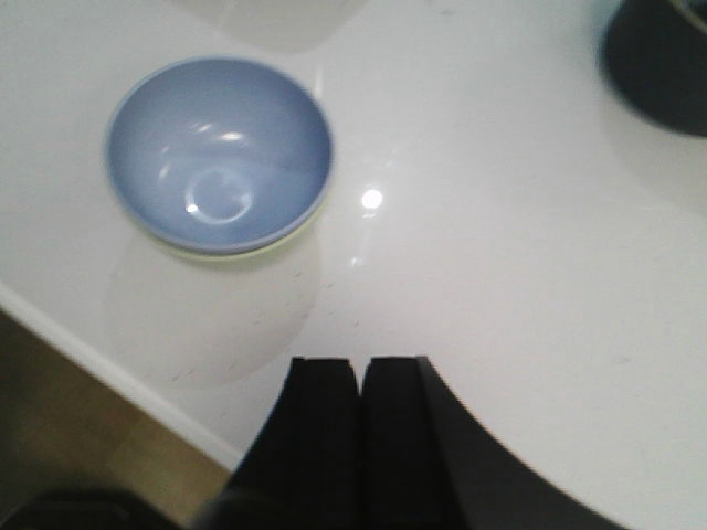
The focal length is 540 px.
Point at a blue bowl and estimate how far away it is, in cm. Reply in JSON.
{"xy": [219, 146], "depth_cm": 38.4}
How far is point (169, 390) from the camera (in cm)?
33.2
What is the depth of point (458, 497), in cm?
7.6
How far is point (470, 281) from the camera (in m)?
0.376
